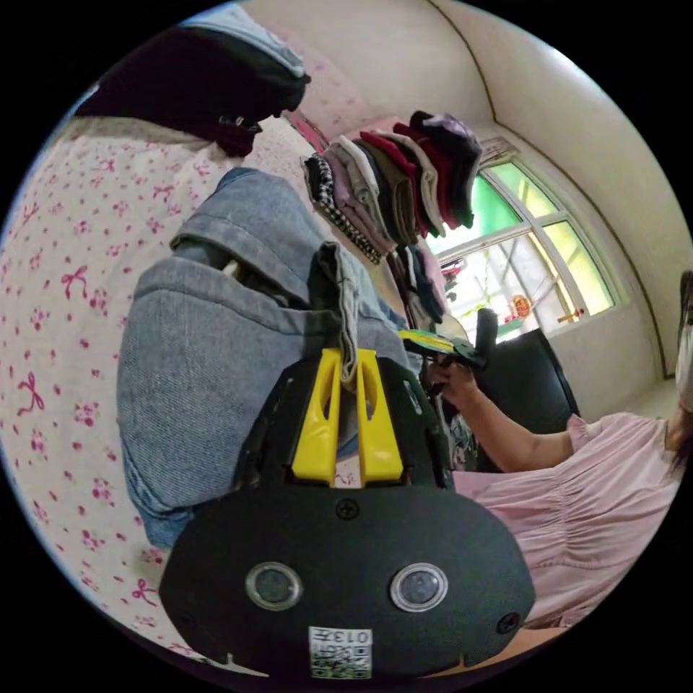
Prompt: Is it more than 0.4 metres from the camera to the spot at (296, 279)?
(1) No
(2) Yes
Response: (1) No

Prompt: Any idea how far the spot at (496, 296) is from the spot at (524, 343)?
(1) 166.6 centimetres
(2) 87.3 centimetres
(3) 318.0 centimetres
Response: (3) 318.0 centimetres

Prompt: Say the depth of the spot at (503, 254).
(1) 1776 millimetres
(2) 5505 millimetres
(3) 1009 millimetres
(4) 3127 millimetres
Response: (4) 3127 millimetres

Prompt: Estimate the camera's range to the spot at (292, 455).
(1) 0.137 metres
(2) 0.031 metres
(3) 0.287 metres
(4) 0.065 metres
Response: (4) 0.065 metres

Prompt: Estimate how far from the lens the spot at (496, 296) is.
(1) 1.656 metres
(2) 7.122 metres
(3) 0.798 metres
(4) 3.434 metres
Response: (4) 3.434 metres

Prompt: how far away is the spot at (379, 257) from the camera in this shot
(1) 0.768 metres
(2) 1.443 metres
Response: (1) 0.768 metres

